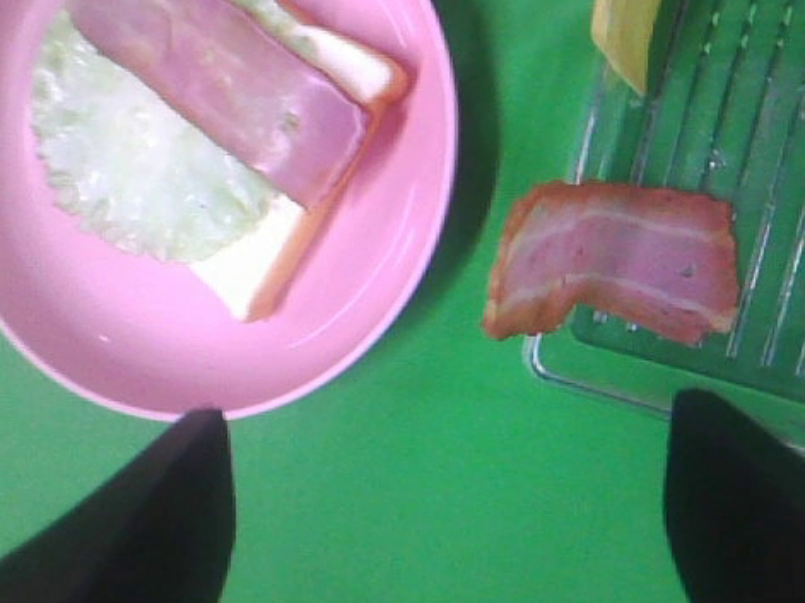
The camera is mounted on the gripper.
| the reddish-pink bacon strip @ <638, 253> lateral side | right |
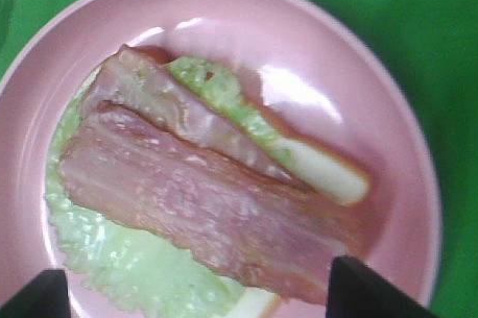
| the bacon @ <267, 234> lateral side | right |
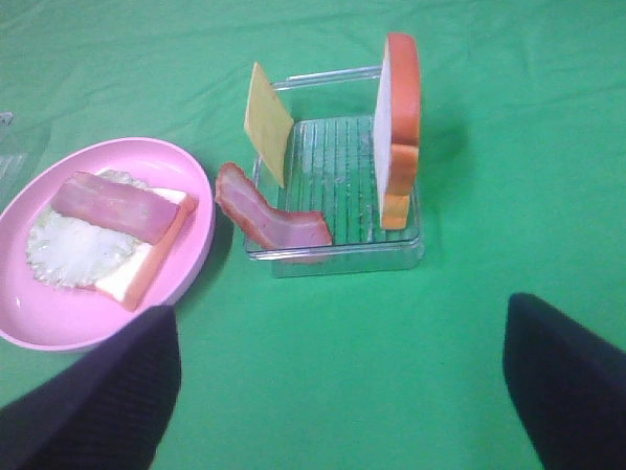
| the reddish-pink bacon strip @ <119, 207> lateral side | left |
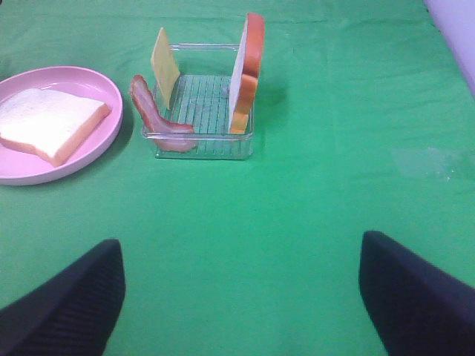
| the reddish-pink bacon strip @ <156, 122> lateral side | left |
